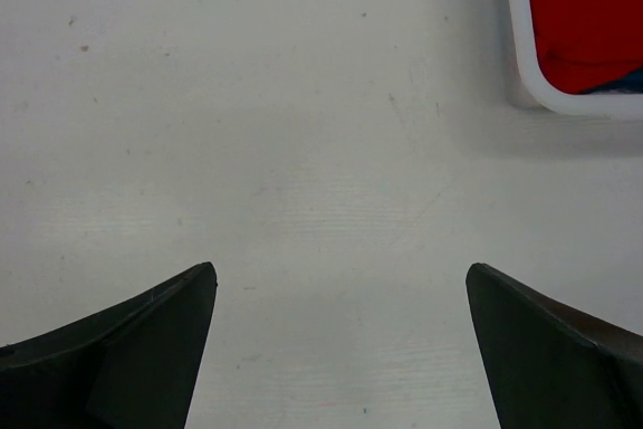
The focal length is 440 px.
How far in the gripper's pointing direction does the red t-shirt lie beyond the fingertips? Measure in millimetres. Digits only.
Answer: 288
